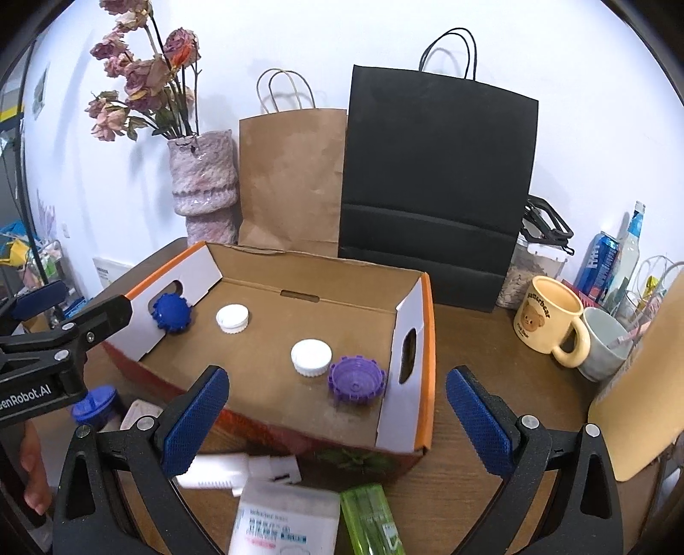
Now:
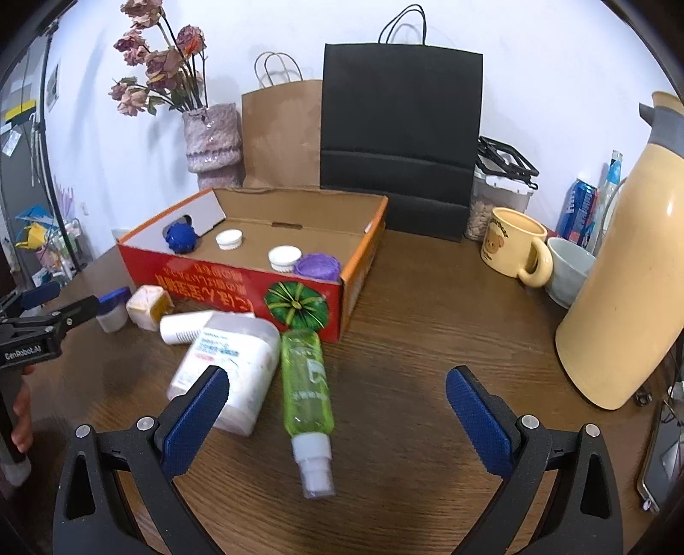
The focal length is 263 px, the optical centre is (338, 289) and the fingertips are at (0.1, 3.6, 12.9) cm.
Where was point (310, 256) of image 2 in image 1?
[345, 359]
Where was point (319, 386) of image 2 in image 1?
[397, 550]
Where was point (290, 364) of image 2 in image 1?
[360, 532]
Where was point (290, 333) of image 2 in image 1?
[352, 492]
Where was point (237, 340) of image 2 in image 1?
[299, 521]
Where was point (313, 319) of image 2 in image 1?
[374, 469]
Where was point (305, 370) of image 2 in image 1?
[382, 538]
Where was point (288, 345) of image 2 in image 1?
[353, 508]
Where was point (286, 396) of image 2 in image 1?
out of view
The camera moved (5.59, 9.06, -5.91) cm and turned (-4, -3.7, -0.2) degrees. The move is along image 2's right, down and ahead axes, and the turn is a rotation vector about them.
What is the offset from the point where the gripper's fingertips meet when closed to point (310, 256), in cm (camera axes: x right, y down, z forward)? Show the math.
In image 1: (345, 359)
Lens distortion: small
With the camera's turn undone = (345, 359) rotated by (4, 3.7, 0.2) degrees = (362, 340)
Shift in y = 340 − 256 = 84 px
Pixels from centre = 340 − 289 = 51 px
Depth = (focal length × move down − pixels from centre × move ahead) / shift = (263 × 9.06 − 51 × (-5.91)) / 84 = (2382.78 − (-301.41)) / 84 = 2684.19 / 84 = 32.0 cm
Right of the camera = (x − centre x) × depth / focal length = (310 − 338) × 32.0 / 263 = -3.4 cm
Down from the camera = (y − centre y) × depth / focal length = (256 − 289) × 32.0 / 263 = -4.0 cm
Offset = (right, down, depth) − fingertips = (-3.4, -4.0, 32.0) − (0.1, 3.6, 12.9) = (-3.5, -7.6, 19.1) cm
Between the fingers? no
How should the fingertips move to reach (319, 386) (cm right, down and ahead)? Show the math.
In image 1: (397, 550)
Lens distortion: too large to triangulate
Estimated depth ≈ 16.6 cm
Right of the camera ≈ -1.3 cm
Down from the camera ≈ 6.4 cm
Offset = (right, down, depth) − fingertips = (-1.3, 6.4, 16.6) − (0.1, 3.6, 12.9) = (-1.4, 2.8, 3.7) cm
Between the fingers? no
